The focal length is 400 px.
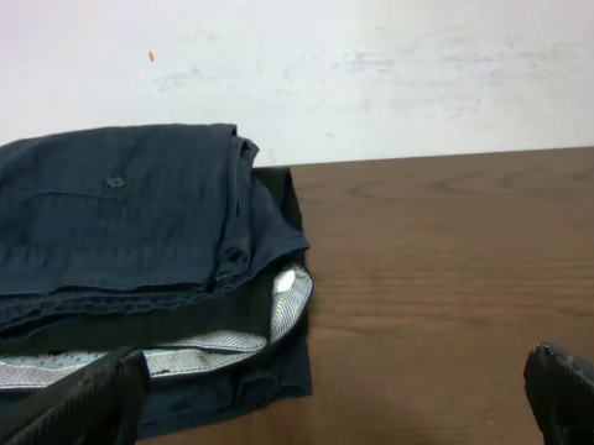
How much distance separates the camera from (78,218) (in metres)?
0.313

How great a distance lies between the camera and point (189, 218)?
0.310 metres

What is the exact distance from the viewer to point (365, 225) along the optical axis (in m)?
0.449

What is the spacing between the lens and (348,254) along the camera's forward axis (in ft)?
1.332

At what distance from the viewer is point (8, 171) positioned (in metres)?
0.332

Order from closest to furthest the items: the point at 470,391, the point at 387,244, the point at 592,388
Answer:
the point at 592,388 → the point at 470,391 → the point at 387,244

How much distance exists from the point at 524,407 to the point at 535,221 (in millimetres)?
243

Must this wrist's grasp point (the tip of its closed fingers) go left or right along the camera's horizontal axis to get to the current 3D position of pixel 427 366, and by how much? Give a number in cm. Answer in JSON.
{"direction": "right", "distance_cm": 8.5}

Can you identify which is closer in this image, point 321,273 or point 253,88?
point 321,273

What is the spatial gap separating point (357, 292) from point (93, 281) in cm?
20.3

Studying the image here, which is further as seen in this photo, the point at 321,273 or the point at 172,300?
the point at 321,273

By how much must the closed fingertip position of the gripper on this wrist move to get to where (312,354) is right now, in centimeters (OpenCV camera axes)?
(0.3, 6.5, 20.8)

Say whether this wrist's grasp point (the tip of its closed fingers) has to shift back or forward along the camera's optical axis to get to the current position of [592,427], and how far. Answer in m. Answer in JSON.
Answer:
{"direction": "back", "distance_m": 0.028}

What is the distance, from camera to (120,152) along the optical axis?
364 millimetres

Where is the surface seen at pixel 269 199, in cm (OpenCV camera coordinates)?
(-2.3, -2.0, 35.3)

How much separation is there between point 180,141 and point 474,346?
1.002 feet

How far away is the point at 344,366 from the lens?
28.9cm

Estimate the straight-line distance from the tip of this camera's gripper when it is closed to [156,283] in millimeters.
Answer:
205

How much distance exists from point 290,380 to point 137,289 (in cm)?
11.9

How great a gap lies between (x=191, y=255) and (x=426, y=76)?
41.5 centimetres

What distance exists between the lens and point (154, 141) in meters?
0.380

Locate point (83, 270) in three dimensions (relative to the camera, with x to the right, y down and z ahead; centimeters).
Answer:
(-14.1, 3.2, 28.2)

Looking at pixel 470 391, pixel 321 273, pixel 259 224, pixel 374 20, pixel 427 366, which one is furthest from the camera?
pixel 374 20

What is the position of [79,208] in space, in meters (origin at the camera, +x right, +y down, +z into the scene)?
(-0.162, -0.011, 0.319)

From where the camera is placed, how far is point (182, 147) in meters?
0.370

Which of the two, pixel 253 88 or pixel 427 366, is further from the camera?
pixel 253 88

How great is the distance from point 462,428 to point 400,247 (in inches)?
7.70
